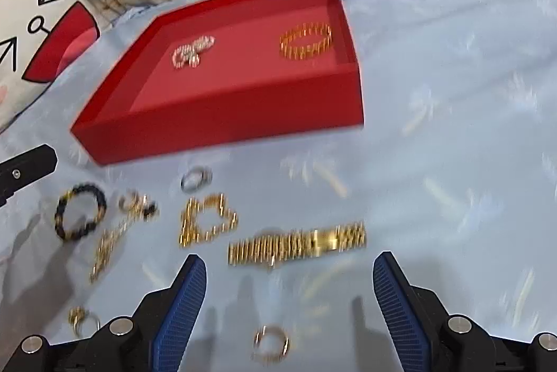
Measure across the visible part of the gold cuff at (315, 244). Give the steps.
Real size ≈ 7.8 cm
Edge pixels: (228, 255), (365, 238)
Apparent size = √((365 − 228)² + (255 − 238)²) = 138 px
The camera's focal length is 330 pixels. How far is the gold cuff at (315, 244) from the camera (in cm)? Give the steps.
Distance from the camera = focal length × real size ÷ apparent size = 330 × 7.8 ÷ 138 = 18.7 cm
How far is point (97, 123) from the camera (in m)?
0.228
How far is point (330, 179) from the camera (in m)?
0.204
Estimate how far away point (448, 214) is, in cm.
16.7
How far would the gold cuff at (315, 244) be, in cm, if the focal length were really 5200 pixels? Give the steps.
Distance from the camera = focal length × real size ÷ apparent size = 5200 × 7.8 ÷ 138 = 293.9 cm
